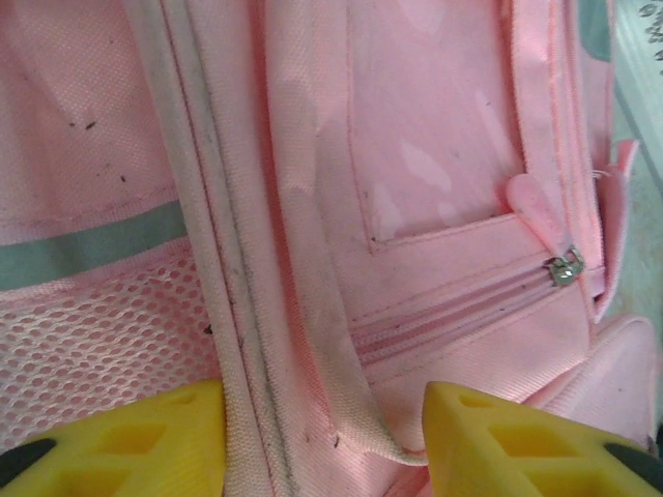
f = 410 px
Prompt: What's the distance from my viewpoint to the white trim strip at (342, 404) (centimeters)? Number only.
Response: 9.9

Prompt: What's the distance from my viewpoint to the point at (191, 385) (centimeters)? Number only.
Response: 8.6

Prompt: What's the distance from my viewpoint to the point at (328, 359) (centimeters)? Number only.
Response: 9.9

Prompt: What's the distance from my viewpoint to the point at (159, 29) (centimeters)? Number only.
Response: 7.7

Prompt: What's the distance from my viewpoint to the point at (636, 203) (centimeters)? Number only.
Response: 51.2

